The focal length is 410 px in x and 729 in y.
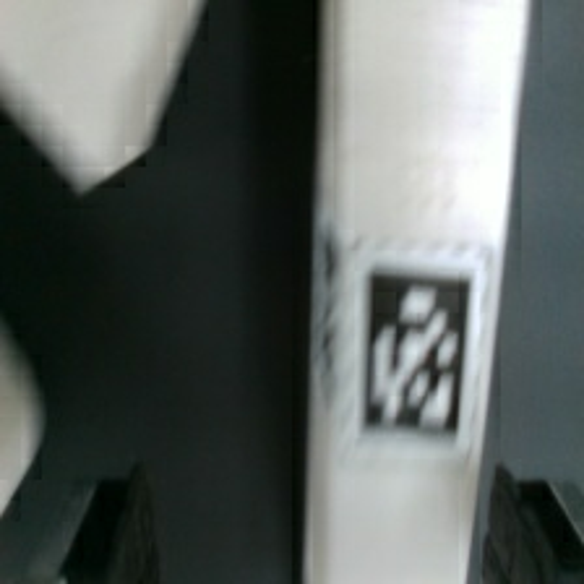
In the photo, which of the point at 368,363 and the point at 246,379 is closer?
the point at 368,363

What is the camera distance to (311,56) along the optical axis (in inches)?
3.94

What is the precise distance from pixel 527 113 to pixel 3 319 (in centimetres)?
13.7

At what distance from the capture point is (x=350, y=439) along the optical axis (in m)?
0.084

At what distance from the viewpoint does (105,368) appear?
0.108 m

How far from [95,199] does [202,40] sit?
0.111 feet

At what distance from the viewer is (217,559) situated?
4.72 inches

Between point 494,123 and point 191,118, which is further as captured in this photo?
point 191,118

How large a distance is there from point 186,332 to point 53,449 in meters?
0.040

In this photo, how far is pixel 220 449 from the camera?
0.114m

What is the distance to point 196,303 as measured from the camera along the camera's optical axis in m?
0.107

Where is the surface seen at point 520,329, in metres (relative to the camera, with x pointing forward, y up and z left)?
(0.117, -0.007, -0.064)

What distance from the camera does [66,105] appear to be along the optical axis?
7.0 centimetres

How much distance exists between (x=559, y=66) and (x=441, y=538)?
75 mm

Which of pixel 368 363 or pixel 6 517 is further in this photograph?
pixel 6 517

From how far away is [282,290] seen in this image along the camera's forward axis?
0.109 m

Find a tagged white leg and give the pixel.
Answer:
(413, 209)

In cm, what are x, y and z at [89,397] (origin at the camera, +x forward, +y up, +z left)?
(10.8, -1.6, 5.4)
